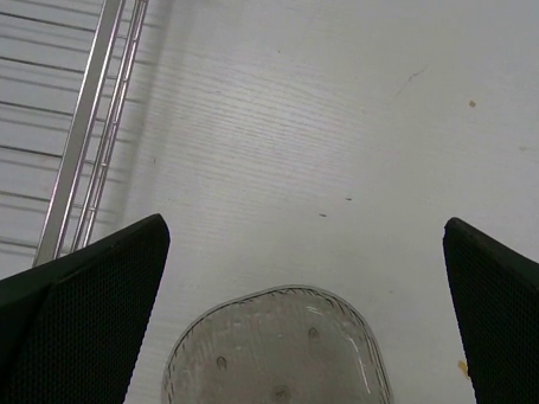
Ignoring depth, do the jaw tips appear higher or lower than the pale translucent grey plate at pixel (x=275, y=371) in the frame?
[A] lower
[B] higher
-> B
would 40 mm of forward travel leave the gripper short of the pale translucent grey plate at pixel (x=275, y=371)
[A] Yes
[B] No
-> B
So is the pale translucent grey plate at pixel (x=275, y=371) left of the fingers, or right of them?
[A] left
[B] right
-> A
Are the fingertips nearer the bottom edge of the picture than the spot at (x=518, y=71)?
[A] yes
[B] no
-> A
